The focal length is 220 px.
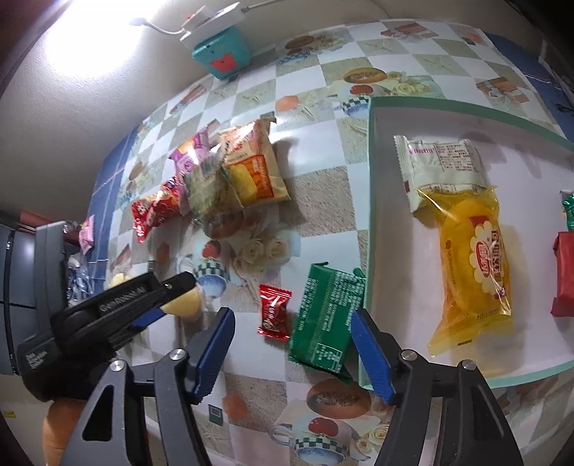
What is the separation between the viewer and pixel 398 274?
0.477ft

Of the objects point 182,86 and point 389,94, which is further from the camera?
point 182,86

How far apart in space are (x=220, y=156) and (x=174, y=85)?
38.8 cm

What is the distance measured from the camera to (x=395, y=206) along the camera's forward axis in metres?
0.153

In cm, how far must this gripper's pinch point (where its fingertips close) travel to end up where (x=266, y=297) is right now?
4.3

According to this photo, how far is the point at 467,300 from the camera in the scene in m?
0.097

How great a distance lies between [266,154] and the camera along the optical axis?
7.14 inches

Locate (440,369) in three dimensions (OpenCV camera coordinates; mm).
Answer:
(59, 46, 63)

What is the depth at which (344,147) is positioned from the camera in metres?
0.181

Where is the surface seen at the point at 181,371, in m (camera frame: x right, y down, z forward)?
(-0.040, 0.043, 0.065)

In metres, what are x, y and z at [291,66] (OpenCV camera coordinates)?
(0.000, -0.270, 0.234)

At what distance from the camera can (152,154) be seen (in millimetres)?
320

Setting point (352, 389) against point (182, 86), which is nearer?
point (352, 389)

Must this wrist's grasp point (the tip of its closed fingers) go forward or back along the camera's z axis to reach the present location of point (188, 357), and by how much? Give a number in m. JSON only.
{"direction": "back", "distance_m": 0.058}

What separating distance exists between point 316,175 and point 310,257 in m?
0.073

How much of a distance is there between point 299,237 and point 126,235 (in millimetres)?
311

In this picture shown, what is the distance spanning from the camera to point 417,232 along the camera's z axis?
0.473 ft

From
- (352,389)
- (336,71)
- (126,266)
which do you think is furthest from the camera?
(126,266)

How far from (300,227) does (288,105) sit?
15.5 centimetres

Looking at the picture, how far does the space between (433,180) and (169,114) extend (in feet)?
1.554

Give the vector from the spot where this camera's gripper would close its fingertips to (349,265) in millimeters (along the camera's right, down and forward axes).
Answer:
(43, -27, 33)

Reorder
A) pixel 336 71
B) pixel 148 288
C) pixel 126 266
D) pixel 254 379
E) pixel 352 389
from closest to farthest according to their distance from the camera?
pixel 148 288
pixel 352 389
pixel 254 379
pixel 336 71
pixel 126 266

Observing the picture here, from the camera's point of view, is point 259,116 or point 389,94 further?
point 259,116

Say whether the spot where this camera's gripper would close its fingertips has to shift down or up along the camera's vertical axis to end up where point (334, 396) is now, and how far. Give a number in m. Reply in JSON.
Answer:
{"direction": "down", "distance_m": 0.077}

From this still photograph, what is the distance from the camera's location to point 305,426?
0.147 m

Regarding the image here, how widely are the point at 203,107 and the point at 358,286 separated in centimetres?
36.0

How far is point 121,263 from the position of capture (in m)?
0.292
